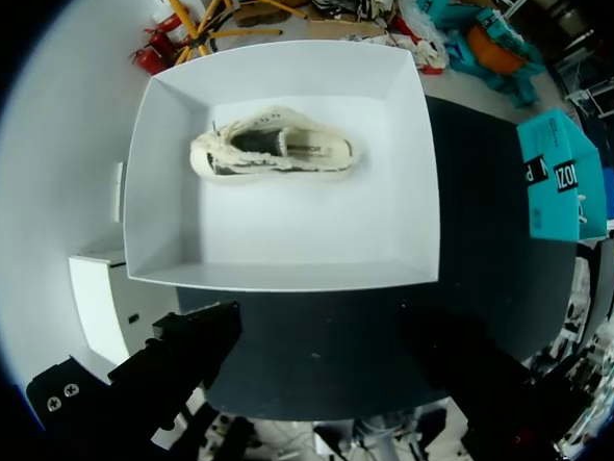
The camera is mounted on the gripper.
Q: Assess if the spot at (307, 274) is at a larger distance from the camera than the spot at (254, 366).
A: No.
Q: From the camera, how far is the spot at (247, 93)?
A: Approximately 30.4 cm.
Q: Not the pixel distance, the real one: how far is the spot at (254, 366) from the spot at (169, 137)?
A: Approximately 43.0 cm.
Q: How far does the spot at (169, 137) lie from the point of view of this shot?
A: Approximately 27.7 cm.
